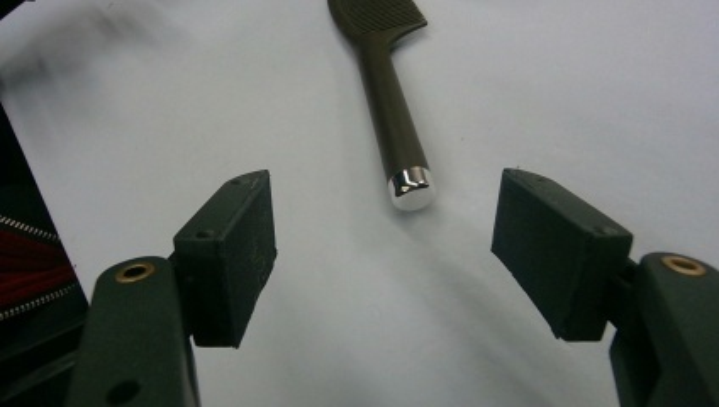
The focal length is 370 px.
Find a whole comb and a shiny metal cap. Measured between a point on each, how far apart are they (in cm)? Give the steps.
Whole comb: pixel (375, 21), depth ≈ 21.8 cm
Shiny metal cap: pixel (412, 192), depth ≈ 14.8 cm
Difference across the image ≈ 10.5 cm
Depth difference = 21.8 - 14.8 = 7.0 cm
Straight-line distance = √(difference across the image² + depth difference²) = √(10.5² + 7.0²) = 12.6 cm
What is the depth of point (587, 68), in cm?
17.1
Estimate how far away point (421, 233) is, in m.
0.16
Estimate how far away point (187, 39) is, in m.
0.29
